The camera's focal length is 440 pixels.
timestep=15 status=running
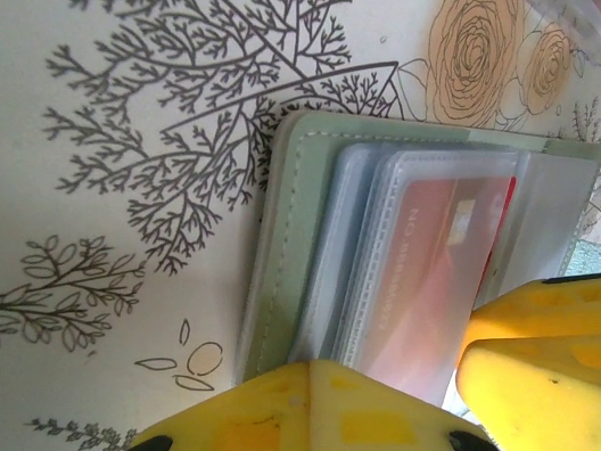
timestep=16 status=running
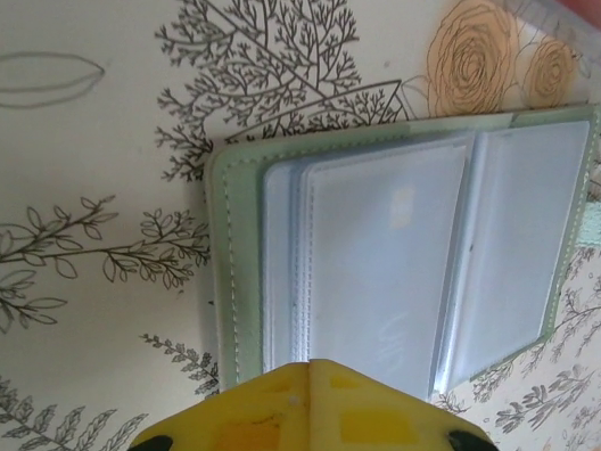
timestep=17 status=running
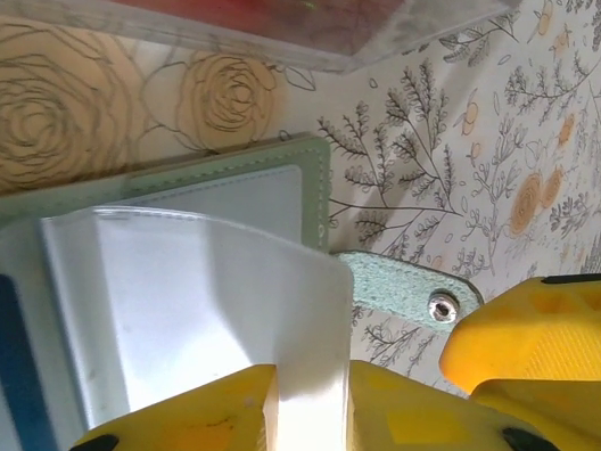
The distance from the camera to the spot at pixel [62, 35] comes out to 0.078 metres.
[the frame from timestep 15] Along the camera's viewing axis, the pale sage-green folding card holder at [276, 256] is 0.079 metres out.
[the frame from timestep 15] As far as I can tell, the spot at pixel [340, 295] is 0.088 metres from the camera.
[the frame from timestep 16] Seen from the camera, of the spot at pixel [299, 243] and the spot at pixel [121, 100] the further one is the spot at pixel [299, 243].
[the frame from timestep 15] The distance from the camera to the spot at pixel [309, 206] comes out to 0.078 metres.
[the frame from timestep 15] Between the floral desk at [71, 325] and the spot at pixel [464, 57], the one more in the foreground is the floral desk at [71, 325].
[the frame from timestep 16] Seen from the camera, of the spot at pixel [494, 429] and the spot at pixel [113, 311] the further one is the spot at pixel [494, 429].
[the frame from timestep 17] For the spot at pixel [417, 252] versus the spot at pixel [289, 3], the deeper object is the spot at pixel [417, 252].
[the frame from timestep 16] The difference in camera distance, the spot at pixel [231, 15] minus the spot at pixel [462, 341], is -0.072 metres.
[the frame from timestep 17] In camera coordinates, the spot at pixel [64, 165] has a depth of 0.085 metres.
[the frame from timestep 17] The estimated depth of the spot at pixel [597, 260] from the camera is 0.475 metres.
